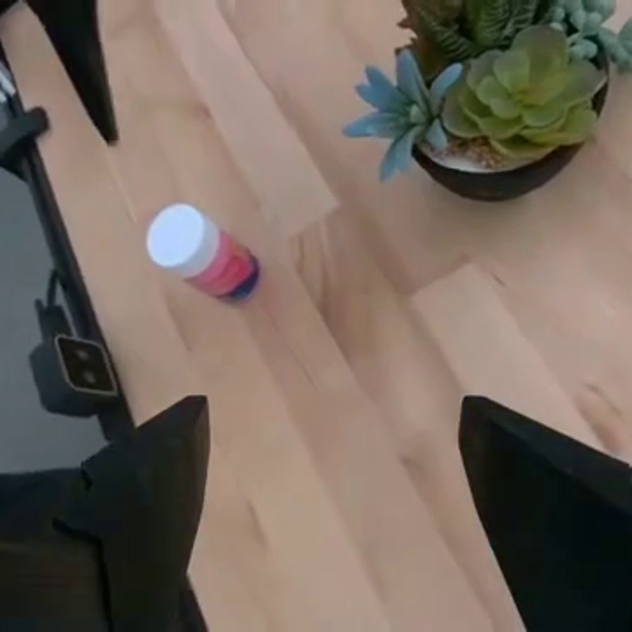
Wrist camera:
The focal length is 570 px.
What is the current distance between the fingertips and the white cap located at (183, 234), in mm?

230 mm.

